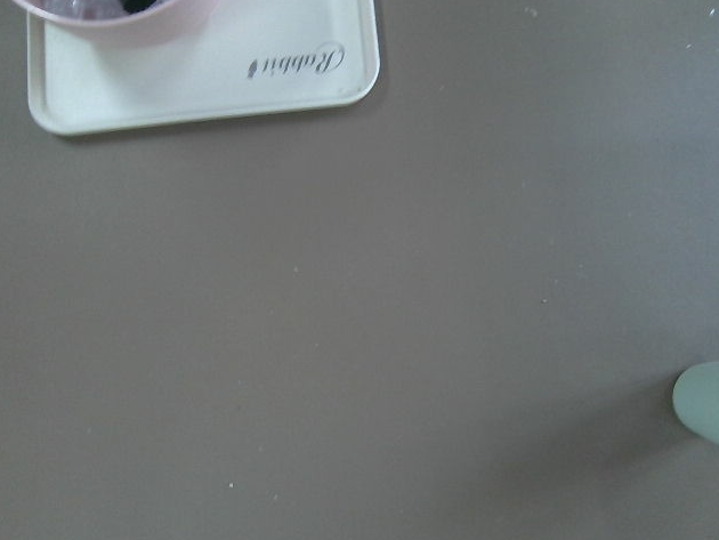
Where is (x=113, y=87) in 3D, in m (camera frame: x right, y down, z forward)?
(-0.219, -0.163, 0.472)

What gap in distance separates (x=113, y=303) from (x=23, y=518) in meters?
0.191

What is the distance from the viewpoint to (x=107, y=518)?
433mm

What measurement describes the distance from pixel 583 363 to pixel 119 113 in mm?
456

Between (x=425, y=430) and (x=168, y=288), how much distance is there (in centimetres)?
24.9

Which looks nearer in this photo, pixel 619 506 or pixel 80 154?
pixel 619 506

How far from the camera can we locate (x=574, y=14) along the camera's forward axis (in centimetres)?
48.7

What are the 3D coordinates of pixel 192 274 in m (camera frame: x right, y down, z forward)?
(-0.145, 0.004, 0.459)

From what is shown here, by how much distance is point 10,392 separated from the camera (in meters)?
0.447

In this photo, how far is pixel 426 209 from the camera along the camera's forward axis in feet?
1.523

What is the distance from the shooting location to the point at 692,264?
1.496 ft

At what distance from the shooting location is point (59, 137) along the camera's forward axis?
0.469m

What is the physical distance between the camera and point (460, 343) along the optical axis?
0.449 m

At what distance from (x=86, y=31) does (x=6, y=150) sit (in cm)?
14.7

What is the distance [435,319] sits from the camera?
452 mm

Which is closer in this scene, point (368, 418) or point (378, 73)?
point (368, 418)

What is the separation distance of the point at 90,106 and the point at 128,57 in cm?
5.6

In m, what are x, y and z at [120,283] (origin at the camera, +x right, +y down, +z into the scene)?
(-0.207, 0.012, 0.458)

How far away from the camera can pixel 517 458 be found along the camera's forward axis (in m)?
0.436

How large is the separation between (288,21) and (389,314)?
28.0 centimetres
